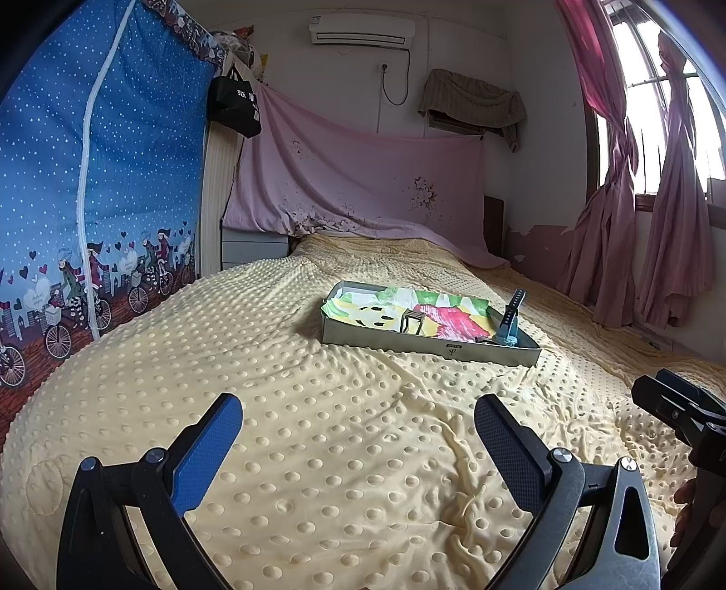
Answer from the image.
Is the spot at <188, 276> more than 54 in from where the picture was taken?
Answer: No
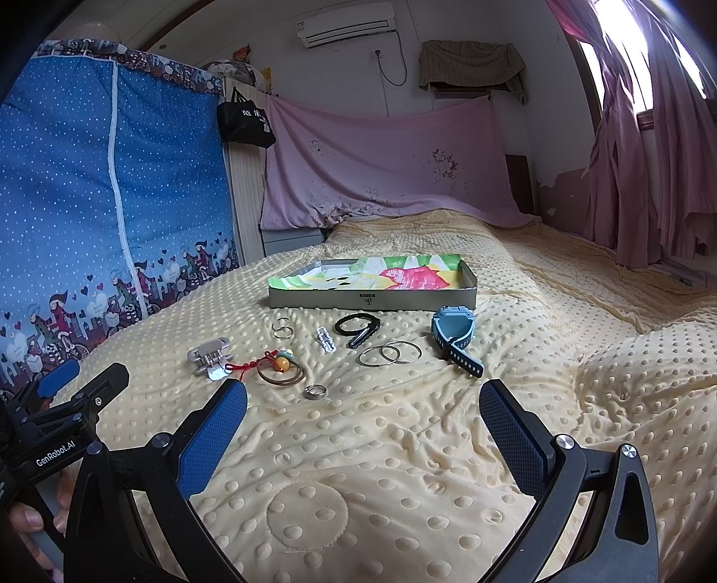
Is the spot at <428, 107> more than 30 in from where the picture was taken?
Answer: Yes
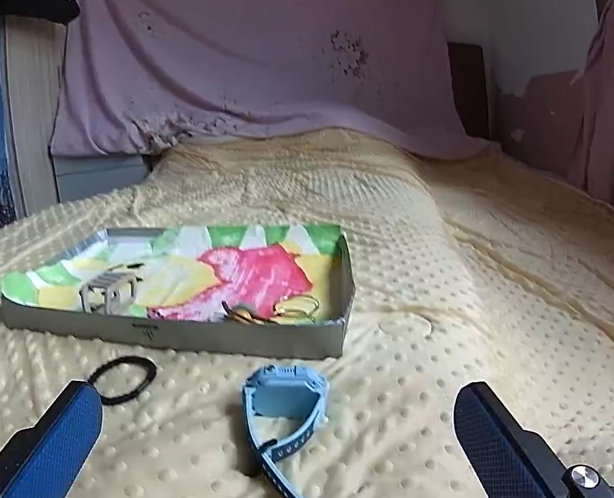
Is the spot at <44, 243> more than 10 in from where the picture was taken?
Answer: Yes
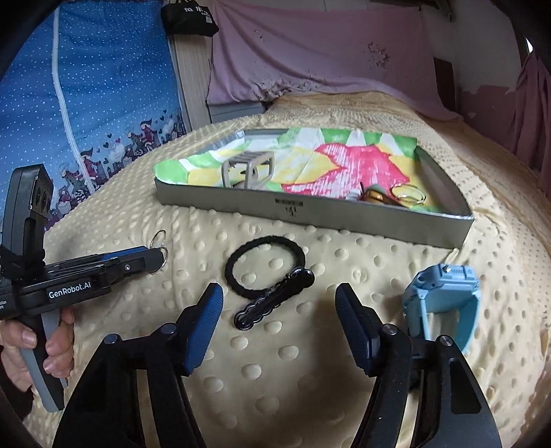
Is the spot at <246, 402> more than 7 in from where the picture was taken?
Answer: No
